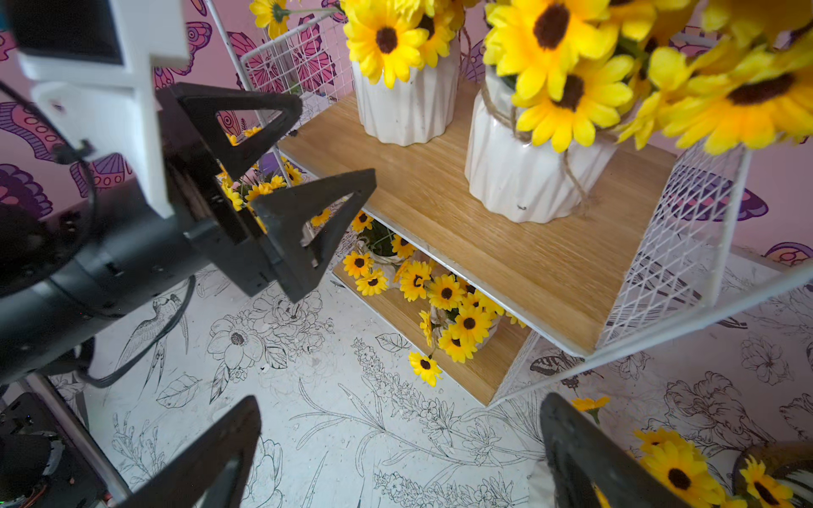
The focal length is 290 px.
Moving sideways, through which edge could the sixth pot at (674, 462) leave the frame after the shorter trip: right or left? Right.
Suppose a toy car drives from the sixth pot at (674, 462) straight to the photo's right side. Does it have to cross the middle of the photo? No.
